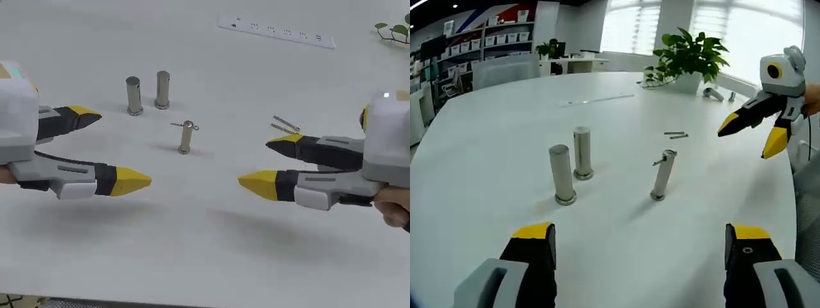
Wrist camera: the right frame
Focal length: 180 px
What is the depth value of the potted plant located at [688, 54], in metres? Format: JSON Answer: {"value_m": 0.730}
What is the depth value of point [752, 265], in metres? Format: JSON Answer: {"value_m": 0.051}
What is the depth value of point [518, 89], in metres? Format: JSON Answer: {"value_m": 0.643}
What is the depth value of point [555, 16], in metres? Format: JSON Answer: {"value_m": 3.846}
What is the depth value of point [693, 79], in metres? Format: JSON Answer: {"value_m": 0.791}
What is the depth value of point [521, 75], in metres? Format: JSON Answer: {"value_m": 0.856}
